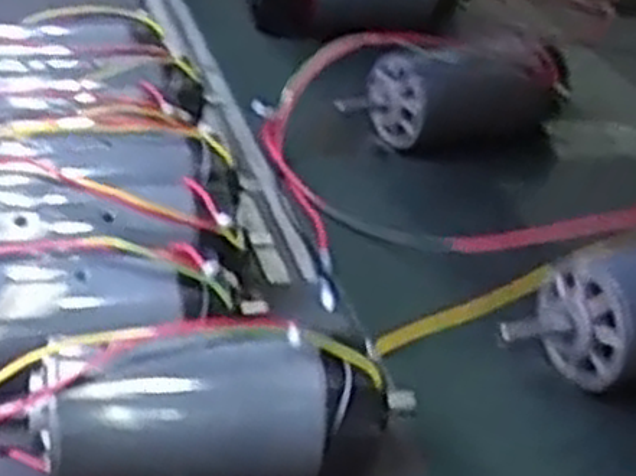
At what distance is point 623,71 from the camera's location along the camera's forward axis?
1.23m

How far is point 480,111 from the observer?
1.03 metres

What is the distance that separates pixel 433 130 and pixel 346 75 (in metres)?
0.15

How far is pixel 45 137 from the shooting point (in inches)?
29.39

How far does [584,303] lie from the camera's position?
2.148ft

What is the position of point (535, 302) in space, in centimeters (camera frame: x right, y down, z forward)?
(13.5, 4.1, 70.3)

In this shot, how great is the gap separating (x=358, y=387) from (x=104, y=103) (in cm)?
34.3

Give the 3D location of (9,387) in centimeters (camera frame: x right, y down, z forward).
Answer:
(-15.1, 7.3, 52.2)

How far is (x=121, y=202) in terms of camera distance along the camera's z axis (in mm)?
642

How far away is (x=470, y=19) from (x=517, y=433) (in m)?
0.70

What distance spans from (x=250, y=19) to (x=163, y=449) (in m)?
0.79

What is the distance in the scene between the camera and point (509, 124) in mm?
1019

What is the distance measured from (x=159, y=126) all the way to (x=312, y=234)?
0.13 meters

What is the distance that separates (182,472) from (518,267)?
0.32m

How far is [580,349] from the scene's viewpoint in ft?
2.17

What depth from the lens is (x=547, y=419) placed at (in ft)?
2.12

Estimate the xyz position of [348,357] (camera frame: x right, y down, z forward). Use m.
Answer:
(0.014, 0.058, 0.536)

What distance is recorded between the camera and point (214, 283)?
58.8 cm
